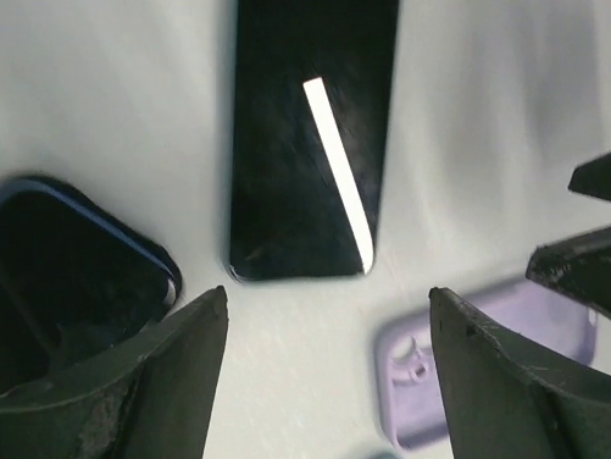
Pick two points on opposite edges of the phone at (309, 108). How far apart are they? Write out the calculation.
Actual size ≈ 6.6 cm
Endpoints: (234, 106), (388, 112)
Apparent size = sqrt((388 - 234)^2 + (112 - 106)^2) = 154 px
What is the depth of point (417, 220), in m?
0.23
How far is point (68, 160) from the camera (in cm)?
16.7
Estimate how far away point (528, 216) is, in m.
0.26
